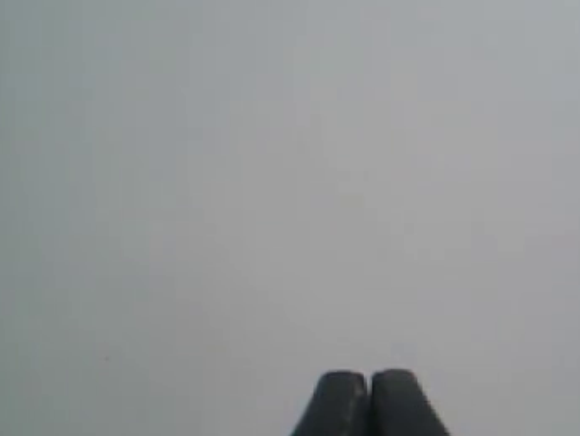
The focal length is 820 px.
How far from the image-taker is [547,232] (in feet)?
2.113

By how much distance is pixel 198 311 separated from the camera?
67.7cm

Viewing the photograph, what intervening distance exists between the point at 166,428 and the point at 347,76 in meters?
0.323

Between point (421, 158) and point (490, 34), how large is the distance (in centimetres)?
10.8

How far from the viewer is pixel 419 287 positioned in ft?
2.166

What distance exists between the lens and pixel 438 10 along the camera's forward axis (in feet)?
2.035

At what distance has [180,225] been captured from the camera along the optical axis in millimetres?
666

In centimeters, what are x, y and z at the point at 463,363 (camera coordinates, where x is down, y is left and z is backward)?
(11.9, -14.2, -66.8)

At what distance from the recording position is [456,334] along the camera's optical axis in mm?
665

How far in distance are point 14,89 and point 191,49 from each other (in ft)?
0.460

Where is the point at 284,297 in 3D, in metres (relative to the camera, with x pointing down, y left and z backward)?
(0.064, 0.004, -0.670)

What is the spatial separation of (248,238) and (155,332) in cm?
10.9

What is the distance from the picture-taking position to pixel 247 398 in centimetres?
68.6

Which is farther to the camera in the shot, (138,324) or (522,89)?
(138,324)

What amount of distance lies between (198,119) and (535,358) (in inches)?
13.05

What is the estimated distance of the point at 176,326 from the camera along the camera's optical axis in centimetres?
68.0

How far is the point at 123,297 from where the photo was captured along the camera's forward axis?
2.230 feet

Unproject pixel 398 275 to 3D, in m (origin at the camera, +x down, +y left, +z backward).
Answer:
(0.047, -0.087, -0.660)

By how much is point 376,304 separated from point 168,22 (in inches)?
10.77
